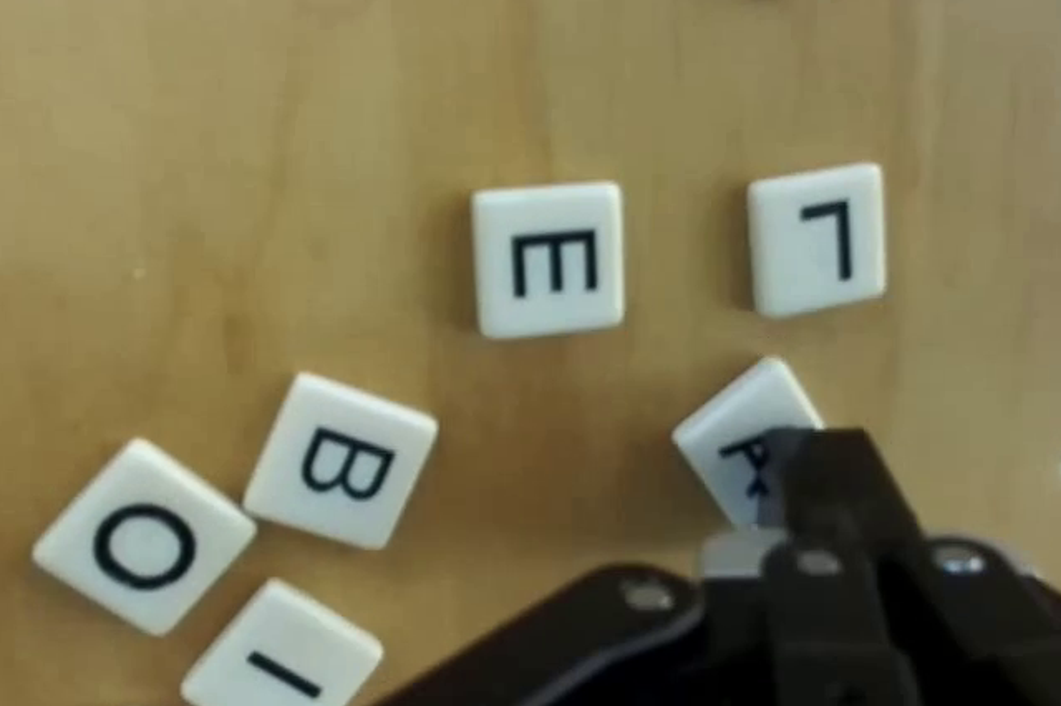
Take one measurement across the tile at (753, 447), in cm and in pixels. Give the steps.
True size ≈ 1.9 cm
Edge pixels: (705, 487), (811, 401)
Size in the image = √((811 − 705)² + (487 − 401)²) = 136 px
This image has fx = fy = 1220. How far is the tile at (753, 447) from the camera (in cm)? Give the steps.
Distance = focal length × true size ÷ size in the image = 1220 × 1.9 ÷ 136 = 17.0 cm
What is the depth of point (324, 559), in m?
0.157
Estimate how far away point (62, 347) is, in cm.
13.9
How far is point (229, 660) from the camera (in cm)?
15.2
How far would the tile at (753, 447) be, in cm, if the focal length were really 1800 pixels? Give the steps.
Distance = focal length × true size ÷ size in the image = 1800 × 1.9 ÷ 136 = 25.1 cm
